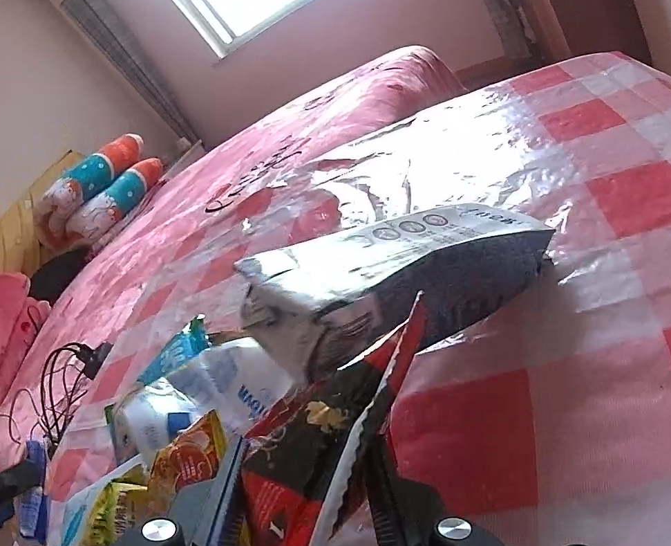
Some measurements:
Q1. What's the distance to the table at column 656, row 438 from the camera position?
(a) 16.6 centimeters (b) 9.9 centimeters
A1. (b) 9.9 centimeters

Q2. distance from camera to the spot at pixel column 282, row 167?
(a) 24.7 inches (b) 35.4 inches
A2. (b) 35.4 inches

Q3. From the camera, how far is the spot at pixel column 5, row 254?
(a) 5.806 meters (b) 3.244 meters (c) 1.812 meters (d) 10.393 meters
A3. (c) 1.812 meters

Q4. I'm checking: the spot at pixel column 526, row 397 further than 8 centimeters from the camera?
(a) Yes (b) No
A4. (a) Yes

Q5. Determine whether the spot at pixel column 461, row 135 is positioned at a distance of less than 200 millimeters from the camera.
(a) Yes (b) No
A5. (b) No

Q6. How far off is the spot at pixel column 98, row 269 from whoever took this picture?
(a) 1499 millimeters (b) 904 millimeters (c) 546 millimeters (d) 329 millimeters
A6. (a) 1499 millimeters

